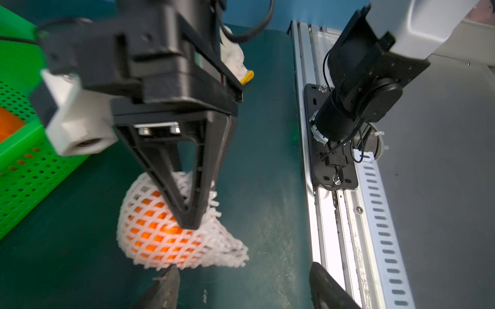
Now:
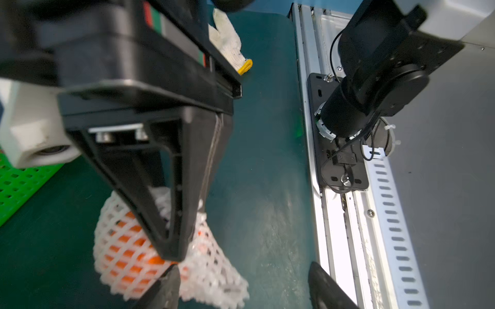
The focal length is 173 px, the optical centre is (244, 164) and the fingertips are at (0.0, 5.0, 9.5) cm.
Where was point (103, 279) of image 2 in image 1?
[126, 248]
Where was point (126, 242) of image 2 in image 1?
[152, 216]
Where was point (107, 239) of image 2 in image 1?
[134, 215]
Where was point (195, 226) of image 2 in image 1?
[208, 201]
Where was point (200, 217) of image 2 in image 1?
[212, 194]
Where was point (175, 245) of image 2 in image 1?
[193, 215]
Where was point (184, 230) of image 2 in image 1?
[200, 203]
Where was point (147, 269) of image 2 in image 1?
[168, 237]
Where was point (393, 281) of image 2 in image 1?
[379, 271]
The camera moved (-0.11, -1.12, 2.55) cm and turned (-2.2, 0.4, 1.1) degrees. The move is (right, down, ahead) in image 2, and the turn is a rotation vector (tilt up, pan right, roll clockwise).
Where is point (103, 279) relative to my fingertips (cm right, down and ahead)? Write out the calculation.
Match in image 1: (126, 248)
Lens distortion: small
Without the rotation = (126, 248) rotated by (2.2, -0.4, -1.1) degrees = (128, 243)
Disparity in y = 243 - 279 = -36 px
Pixels from centre = 243 - 164 = 79 px
Depth = (focal length * move down - pixels from centre * move ahead) / disparity = (173 * (-1.12) - 79 * 2.55) / (-36) = (-193.76 - 201.45) / (-36) = -395.21 / (-36) = 11.0 cm
Right of the camera ≈ -9.0 cm
Down from the camera ≈ 6.8 cm
From the fingertips = (right, down, depth) - fingertips = (-9.0, 6.8, 11.0) - (0.0, 5.0, 9.5) = (-9.0, 1.8, 1.5) cm
Would closing now pinch that exact spot? no
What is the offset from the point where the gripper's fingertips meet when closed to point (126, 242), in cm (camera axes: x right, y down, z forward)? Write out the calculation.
Match in image 1: (152, 216)
Lens distortion: small
Without the rotation = (152, 216) rotated by (2.2, -0.4, -1.1) degrees = (152, 211)
Disparity in y = 211 - 242 = -31 px
Pixels from centre = 211 - 164 = 47 px
Depth = (focal length * move down - pixels from centre * move ahead) / disparity = (173 * (-1.12) - 47 * 2.55) / (-31) = (-193.76 - 119.85) / (-31) = -313.61 / (-31) = 10.1 cm
Right of the camera ≈ -6.9 cm
Down from the camera ≈ 4.2 cm
From the fingertips = (right, down, depth) - fingertips = (-6.9, 4.2, 10.1) - (0.0, 5.0, 9.5) = (-6.9, -0.8, 0.6) cm
Would closing now pinch that exact spot? no
